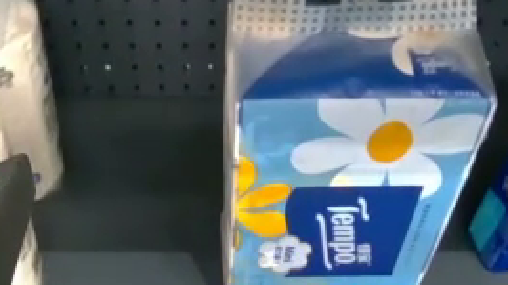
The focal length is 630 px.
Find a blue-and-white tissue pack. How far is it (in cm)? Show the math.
Location: (361, 92)
Opposite edges: (226, 113), (491, 113)
Span in the image = 491 - 226 = 265 px
Physical span: about 13.7 cm
Distance from the camera = focal length * physical span / span in the image = 630 * 13.7 / 265 = 32.6 cm
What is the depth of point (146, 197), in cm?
53.7
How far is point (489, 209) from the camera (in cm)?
48.3
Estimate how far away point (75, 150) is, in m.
0.57
